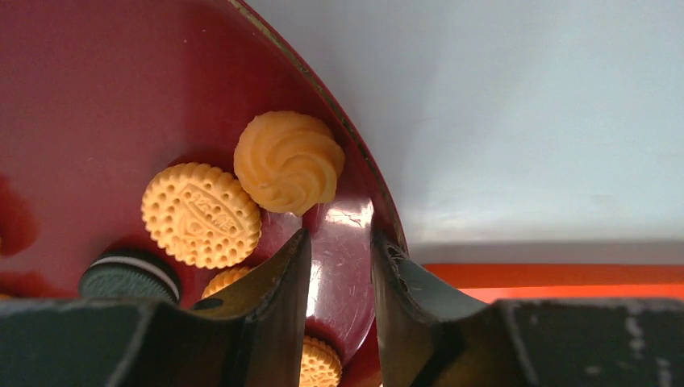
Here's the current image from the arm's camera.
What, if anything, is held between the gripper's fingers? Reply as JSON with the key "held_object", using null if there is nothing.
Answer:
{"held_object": null}
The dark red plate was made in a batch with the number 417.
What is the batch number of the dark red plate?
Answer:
The dark red plate's batch number is 417.
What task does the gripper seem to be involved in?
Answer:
Picking up cookies
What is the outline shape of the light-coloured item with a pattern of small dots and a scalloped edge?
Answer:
Round
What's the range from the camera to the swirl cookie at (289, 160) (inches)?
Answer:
4.4 inches
